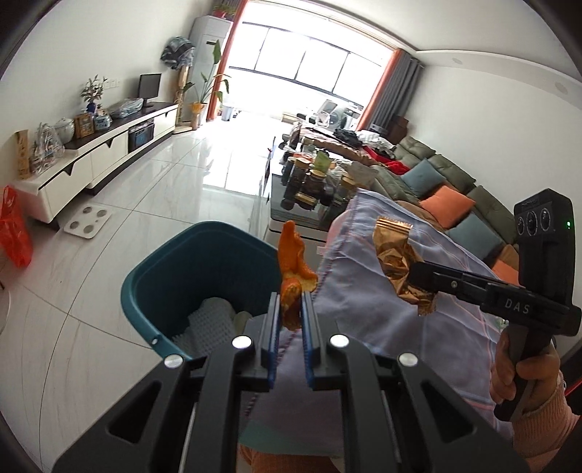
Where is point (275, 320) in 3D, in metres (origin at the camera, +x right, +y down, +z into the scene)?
(-0.008, 0.036, 0.099)

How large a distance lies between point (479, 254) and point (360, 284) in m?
1.667

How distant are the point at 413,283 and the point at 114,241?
1324 mm

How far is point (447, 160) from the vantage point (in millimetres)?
1960

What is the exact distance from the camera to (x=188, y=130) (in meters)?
2.468

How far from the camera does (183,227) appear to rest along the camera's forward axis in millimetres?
1224

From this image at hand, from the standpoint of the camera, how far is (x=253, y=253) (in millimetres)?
326

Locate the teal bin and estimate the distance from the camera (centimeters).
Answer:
(160, 277), 24.7 centimeters

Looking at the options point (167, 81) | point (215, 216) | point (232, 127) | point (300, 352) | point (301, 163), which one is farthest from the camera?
point (232, 127)

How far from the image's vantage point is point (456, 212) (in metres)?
1.541

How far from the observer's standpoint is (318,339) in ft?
0.276

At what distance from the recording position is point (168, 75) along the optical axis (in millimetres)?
1899

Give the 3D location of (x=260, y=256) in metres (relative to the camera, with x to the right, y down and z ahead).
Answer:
(-0.046, 0.021, 0.324)

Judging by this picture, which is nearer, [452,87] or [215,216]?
[215,216]

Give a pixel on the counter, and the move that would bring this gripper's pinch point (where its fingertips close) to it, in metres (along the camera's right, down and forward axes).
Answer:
[382,291], offset (0.100, 0.020, 0.099)

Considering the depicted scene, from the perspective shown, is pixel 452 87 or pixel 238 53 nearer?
pixel 452 87

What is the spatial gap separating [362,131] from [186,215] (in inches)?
105.17

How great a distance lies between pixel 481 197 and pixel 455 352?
81.49 inches

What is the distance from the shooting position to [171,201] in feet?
4.455
